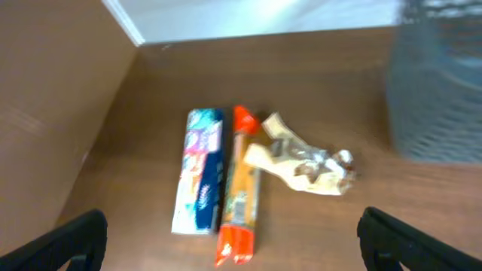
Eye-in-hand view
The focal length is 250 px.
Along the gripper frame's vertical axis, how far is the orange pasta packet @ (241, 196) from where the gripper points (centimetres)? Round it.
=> down: 23 cm
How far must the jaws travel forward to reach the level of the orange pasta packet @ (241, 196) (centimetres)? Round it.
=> 28 cm
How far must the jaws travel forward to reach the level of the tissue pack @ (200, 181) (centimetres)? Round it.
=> 32 cm
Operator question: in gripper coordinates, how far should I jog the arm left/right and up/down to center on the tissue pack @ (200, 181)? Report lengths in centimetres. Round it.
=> left: 8 cm / down: 22 cm
